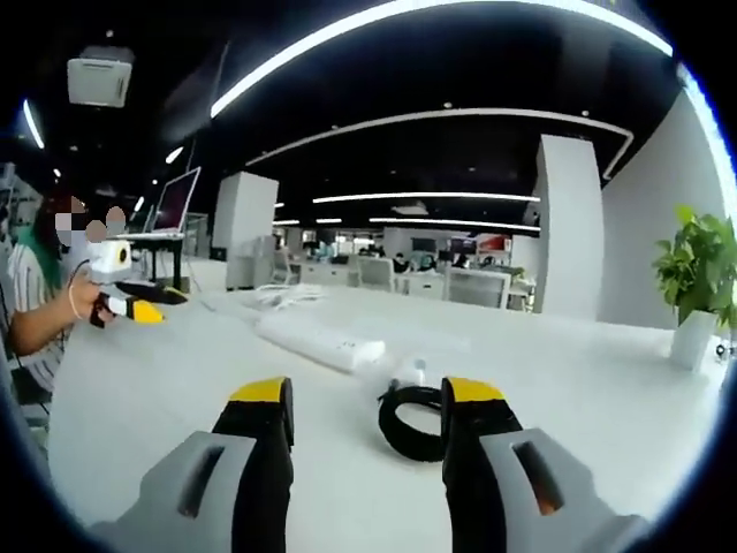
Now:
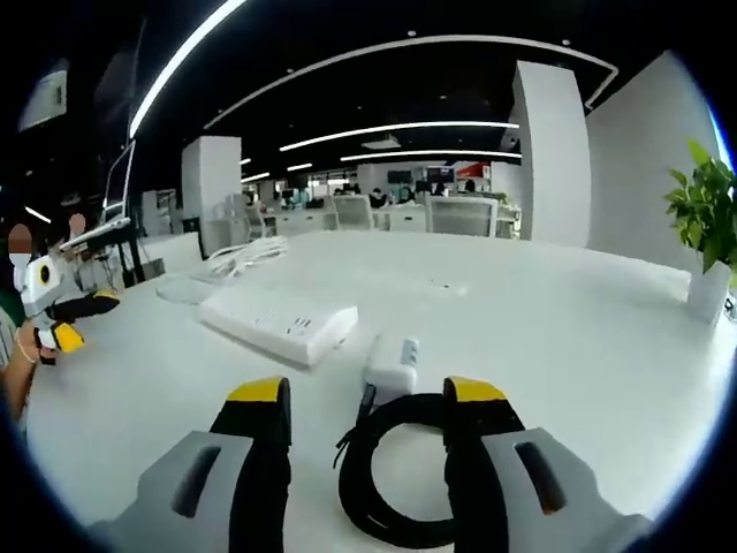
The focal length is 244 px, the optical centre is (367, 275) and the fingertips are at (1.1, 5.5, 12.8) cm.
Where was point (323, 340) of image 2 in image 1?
[362, 357]
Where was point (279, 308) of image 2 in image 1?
[325, 334]
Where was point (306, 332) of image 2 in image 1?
[352, 350]
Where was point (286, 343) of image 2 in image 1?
[335, 356]
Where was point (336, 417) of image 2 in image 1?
[369, 411]
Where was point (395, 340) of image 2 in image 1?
[414, 356]
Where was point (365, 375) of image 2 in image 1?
[390, 379]
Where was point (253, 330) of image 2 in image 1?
[311, 345]
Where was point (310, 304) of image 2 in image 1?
[348, 335]
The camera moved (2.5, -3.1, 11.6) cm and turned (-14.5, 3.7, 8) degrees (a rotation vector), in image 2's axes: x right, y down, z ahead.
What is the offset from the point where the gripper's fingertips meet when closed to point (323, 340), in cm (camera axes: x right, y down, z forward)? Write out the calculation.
Same point in image 1: (362, 357)
Lens distortion: small
Corrected for the turn = (362, 357) rotated by (14.5, -3.7, -8) degrees = (354, 294)
Parallax in y = 294 - 340 = -46 px
Pixels from centre = 294 - 275 = 19 px
Depth = (focal length · move down - pixels from centre · move ahead) / parallax = (244 · (-3.1) - 19 · 11.6) / (-46) = (-756.4 - 220.4) / (-46) = -976.8 / (-46) = 21.2 cm
Right of the camera ≈ -4.1 cm
Down from the camera ≈ 5.9 cm
From the fingertips = (right, down, depth) - fingertips = (-4.1, 5.9, 21.2) - (1.1, 5.5, 12.8) = (-5.2, 0.4, 8.4) cm
Between the fingers? no
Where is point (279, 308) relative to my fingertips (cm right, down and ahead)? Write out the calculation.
Same point in image 1: (325, 334)
Lens distortion: too large to triangulate
Depth ≈ 25.7 cm
Right of the camera ≈ -9.9 cm
Down from the camera ≈ 3.7 cm
From the fingertips = (right, down, depth) - fingertips = (-9.9, 3.7, 25.7) - (1.1, 5.5, 12.8) = (-11.0, -1.8, 12.9) cm
Between the fingers? no
